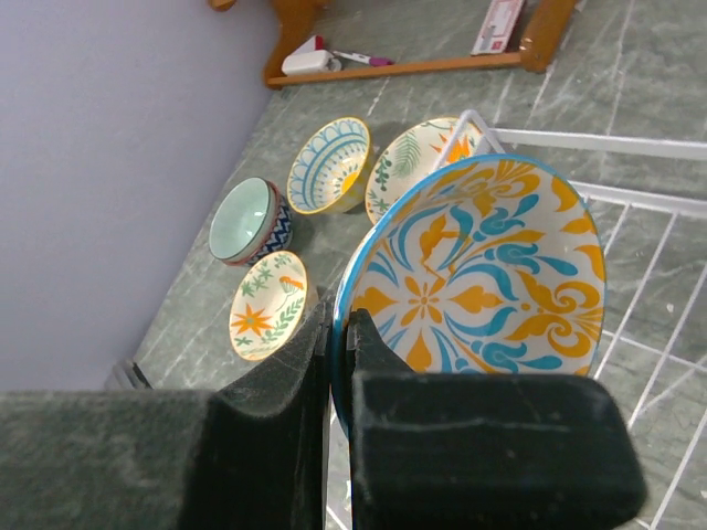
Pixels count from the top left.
[request] distance from camera to the surface at (227,72)? Measure in cm.
[reply] 73.3 centimetres.
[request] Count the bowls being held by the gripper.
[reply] The gripper is holding one bowl.
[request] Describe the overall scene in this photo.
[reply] A dark gripper holds a bowl decorated with blue and orange floral patterns next to a white wire rack. Several other colorful bowls lie on a gray, marble-look surface beside a plain pale wall. A wooden piece with a few small items, including a pen-like object with a purple end, is at the top.
[request] Camera distance of the surface at (366,39)? Measure in cm.
[reply] 63.3 centimetres.
[request] How far does the surface at (398,42) lie from the point of view of this shot? Measure in cm.
[reply] 58.0 centimetres.
[request] Given 44 centimetres, is the blue-and-orange patterned bowl @ (486,266) nearer the camera than that?
[reply] Yes.
